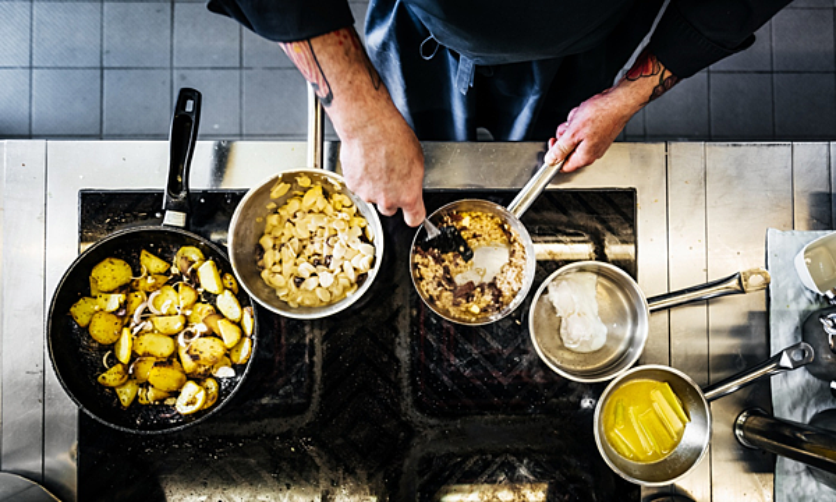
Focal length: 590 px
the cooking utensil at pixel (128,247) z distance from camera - 0.798 meters
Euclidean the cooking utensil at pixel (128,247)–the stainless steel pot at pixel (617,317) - 0.678 meters
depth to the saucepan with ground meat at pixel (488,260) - 0.795 meters
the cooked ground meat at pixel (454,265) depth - 0.795 meters
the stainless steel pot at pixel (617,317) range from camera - 0.825 meters
